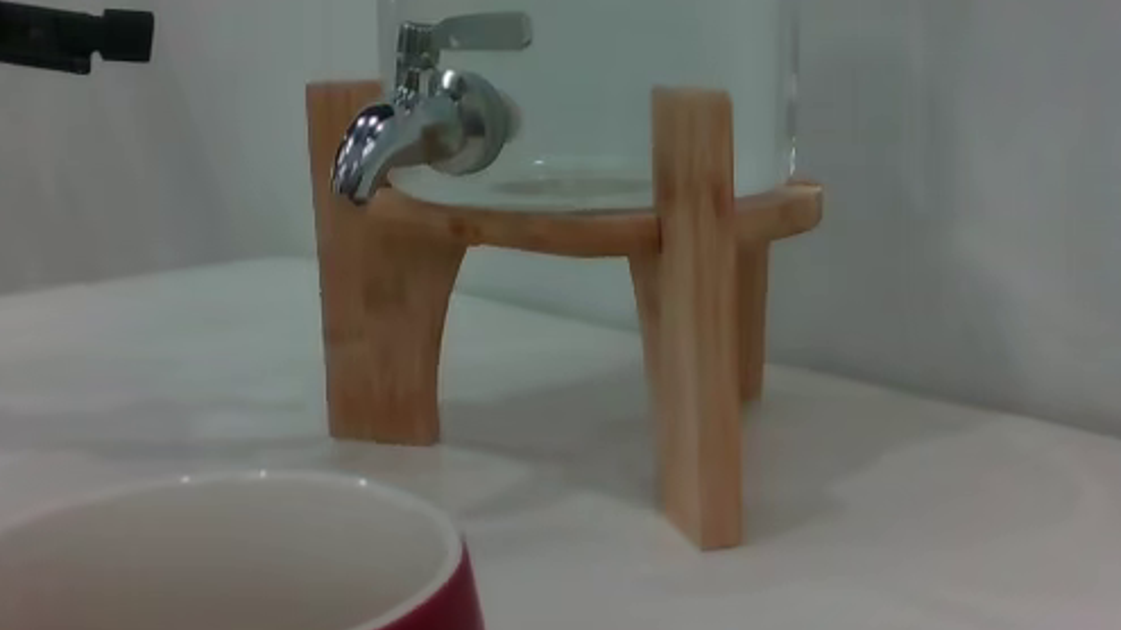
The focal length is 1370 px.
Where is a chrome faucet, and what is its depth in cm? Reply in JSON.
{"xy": [447, 121], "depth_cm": 44.7}
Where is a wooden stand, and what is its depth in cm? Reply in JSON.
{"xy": [392, 254], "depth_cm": 53.0}
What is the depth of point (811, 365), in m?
0.661
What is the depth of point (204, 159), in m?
1.013
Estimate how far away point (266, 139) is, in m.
0.956
